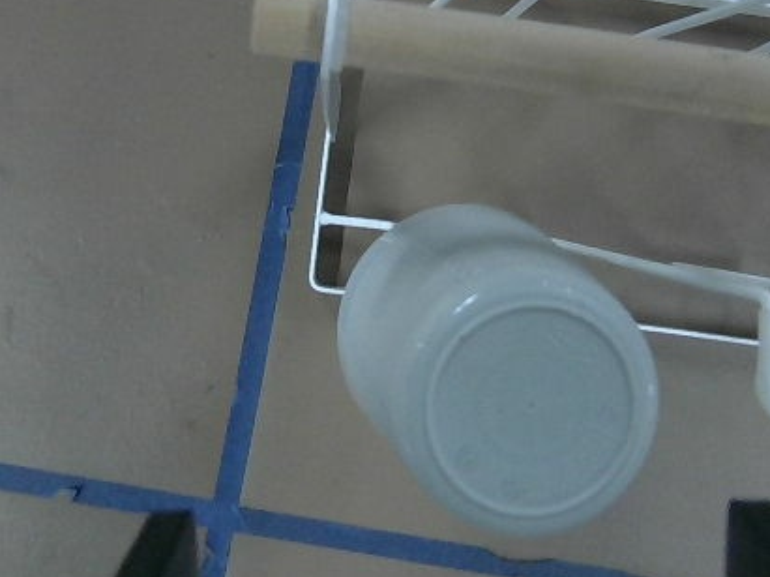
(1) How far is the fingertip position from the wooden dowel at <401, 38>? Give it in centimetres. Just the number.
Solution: 9.0
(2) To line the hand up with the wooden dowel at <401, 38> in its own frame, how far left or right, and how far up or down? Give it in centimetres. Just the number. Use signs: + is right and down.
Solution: (-1.0, -8.9)
